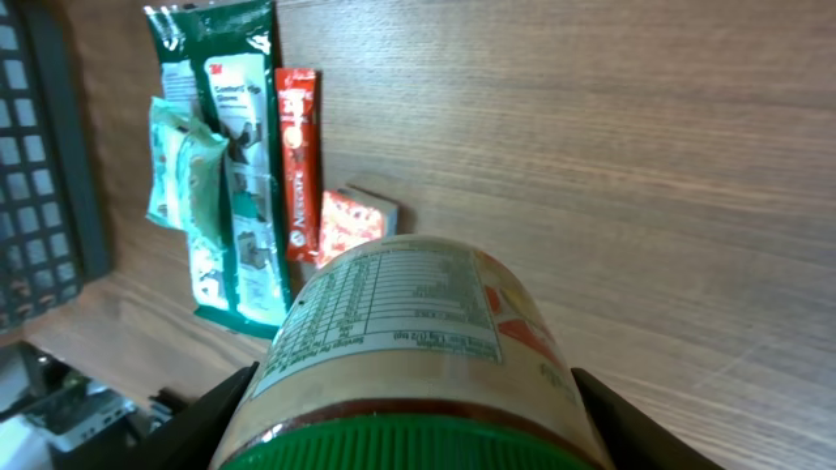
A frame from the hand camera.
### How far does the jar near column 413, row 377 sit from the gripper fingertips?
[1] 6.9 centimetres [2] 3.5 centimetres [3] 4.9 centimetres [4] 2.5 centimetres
2

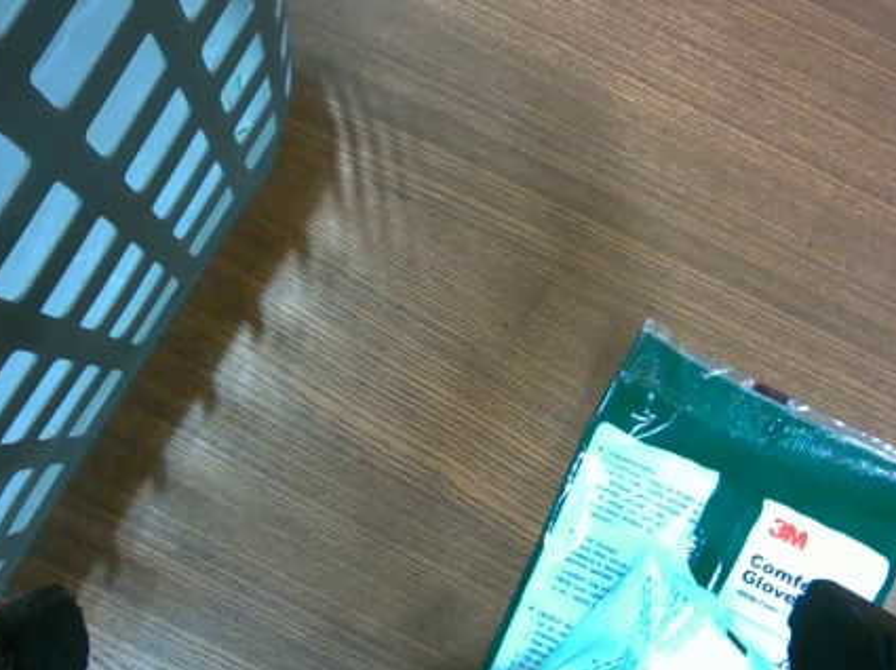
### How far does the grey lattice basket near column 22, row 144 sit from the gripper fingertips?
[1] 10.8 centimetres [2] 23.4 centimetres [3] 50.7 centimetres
1

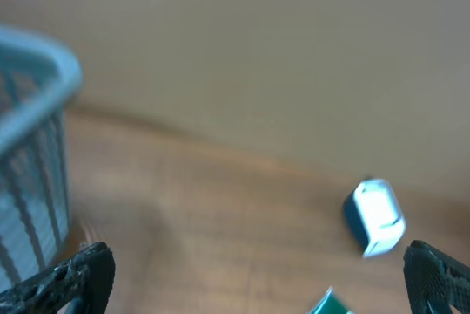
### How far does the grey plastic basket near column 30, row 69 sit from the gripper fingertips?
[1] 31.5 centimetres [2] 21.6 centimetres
1

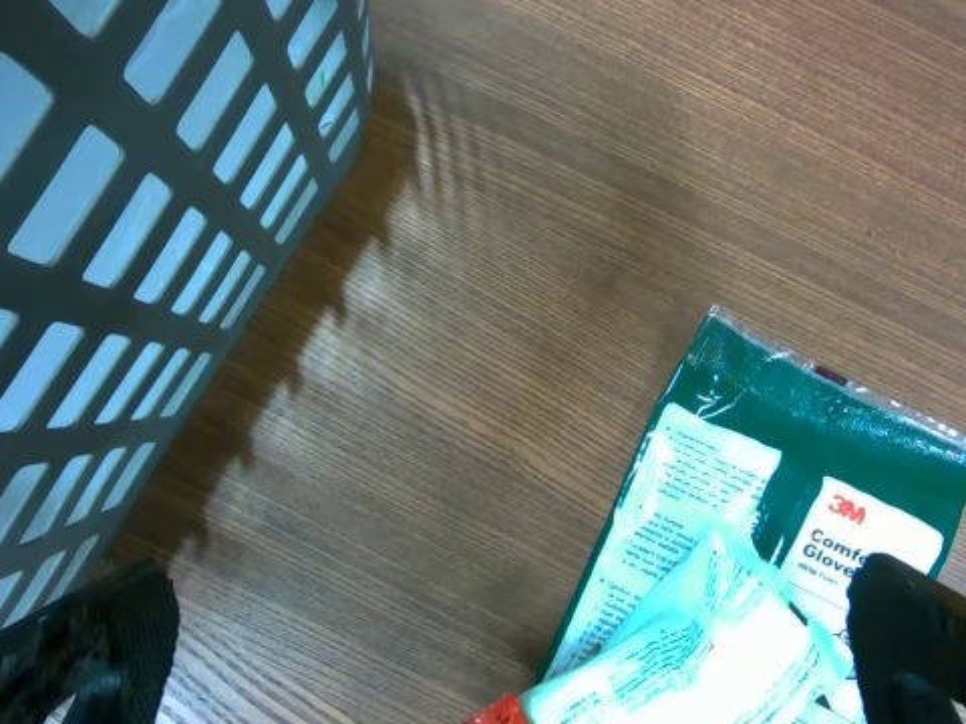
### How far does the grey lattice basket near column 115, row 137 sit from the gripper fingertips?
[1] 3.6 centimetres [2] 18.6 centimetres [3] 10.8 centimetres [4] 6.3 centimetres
3

